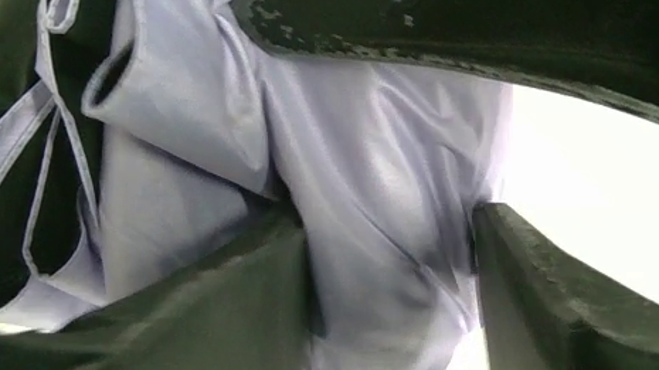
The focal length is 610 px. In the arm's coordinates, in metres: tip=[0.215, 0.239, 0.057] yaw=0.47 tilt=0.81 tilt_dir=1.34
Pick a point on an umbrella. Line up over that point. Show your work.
Umbrella: pixel (193, 80)
Spot straight below the gripper: (396, 208)
Gap right in the image ≈ -0.046 m
Gap up in the image ≈ 0.038 m
Image right, in the arm's axes = (cos(yaw), sin(yaw)) = (cos(0.47), sin(0.47)) = (0.892, 0.453)
Image up, in the arm's axes = (-sin(yaw), cos(yaw)) = (-0.453, 0.892)
Move = gap right × image right + gap up × image up = -0.046 × (0.892, 0.453) + 0.038 × (-0.453, 0.892) = (-0.058, 0.013) m
Goal = tip + move = (0.215, 0.239) + (-0.058, 0.013) = (0.157, 0.252) m
Distance to move = √((-0.058)² + 0.013²) = 0.059 m
Lined up before moving (within 0.02 m)? 0.059 ≥ 0.02, so no
